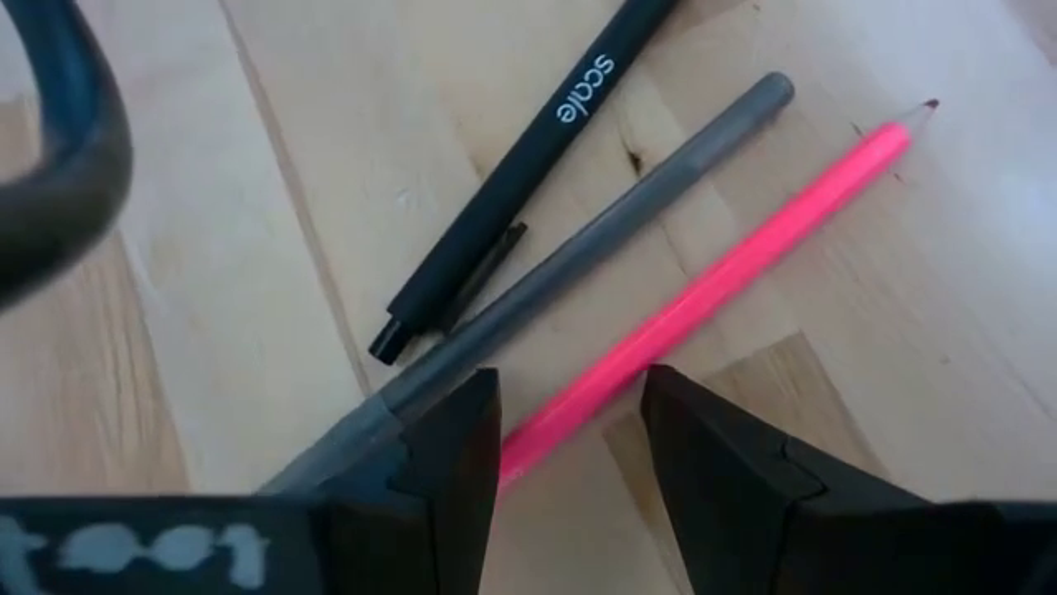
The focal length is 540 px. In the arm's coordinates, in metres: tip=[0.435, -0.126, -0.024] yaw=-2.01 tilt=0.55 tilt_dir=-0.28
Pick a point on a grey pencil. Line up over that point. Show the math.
Grey pencil: pixel (611, 240)
Spot straight below the gripper: (582, 396)
Offset right in the image ≈ 0.006 m
Offset up in the image ≈ 0.026 m
Image right, in the arm's axes = (cos(yaw), sin(yaw)) = (cos(-2.01), sin(-2.01)) = (-0.425, -0.905)
Image up, in the arm's axes = (-sin(yaw), cos(yaw)) = (0.905, -0.425)
Move = offset right × image right + offset up × image up = 0.006 × (-0.425, -0.905) + 0.026 × (0.905, -0.425) = (0.021, -0.016) m
Goal = tip + move = (0.435, -0.126) + (0.021, -0.016) = (0.456, -0.142) m
Distance to move = √(0.021² + (-0.016)²) = 0.026 m
Lined up already (within 0.02 m)? 0.026 ≥ 0.02, so no
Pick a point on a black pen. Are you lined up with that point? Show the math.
Black pen: pixel (529, 166)
Spot straight below the gripper: (582, 396)
Offset right in the image ≈ -0.009 m
Offset up in the image ≈ 0.040 m
Image right, in the arm's axes = (cos(yaw), sin(yaw)) = (cos(-2.01), sin(-2.01)) = (-0.425, -0.905)
Image up, in the arm's axes = (-sin(yaw), cos(yaw)) = (0.905, -0.425)
Move = offset right × image right + offset up × image up = -0.009 × (-0.425, -0.905) + 0.040 × (0.905, -0.425) = (0.040, -0.009) m
Goal = tip + move = (0.435, -0.126) + (0.040, -0.009) = (0.475, -0.135) m
Distance to move = √(0.040² + (-0.009)²) = 0.041 m
Lined up (within 0.02 m)? 0.041 ≥ 0.02, so no
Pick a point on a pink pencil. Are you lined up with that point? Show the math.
Pink pencil: pixel (710, 298)
Spot straight below the gripper: (582, 396)
Offset right in the image ≈ 0.022 m
Offset up in the image ≈ 0.016 m
Image right, in the arm's axes = (cos(yaw), sin(yaw)) = (cos(-2.01), sin(-2.01)) = (-0.425, -0.905)
Image up, in the arm's axes = (-sin(yaw), cos(yaw)) = (0.905, -0.425)
Move = offset right × image right + offset up × image up = 0.022 × (-0.425, -0.905) + 0.016 × (0.905, -0.425) = (0.005, -0.027) m
Goal = tip + move = (0.435, -0.126) + (0.005, -0.027) = (0.440, -0.153) m
Distance to move = √(0.005² + (-0.027)²) = 0.027 m
Lined up (within 0.02 m)? 0.027 ≥ 0.02, so no
